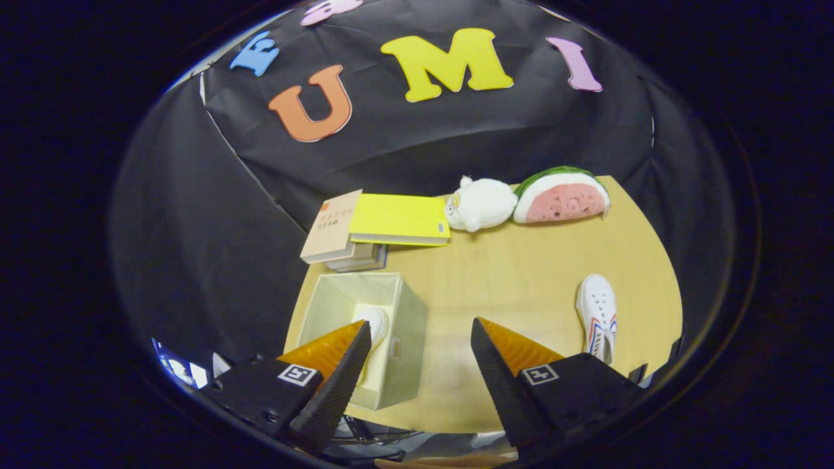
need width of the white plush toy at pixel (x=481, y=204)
0.178 metres
